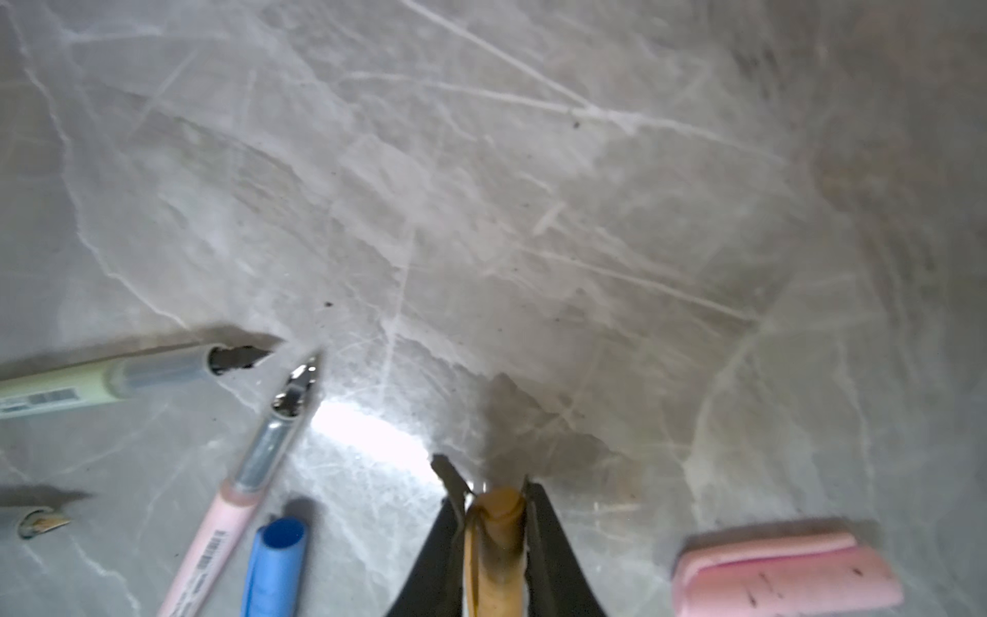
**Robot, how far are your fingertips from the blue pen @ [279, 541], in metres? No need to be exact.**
Roughly 0.07 metres

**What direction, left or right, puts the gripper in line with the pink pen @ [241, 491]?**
Left

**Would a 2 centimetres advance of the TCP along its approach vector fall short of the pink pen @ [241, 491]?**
Nope

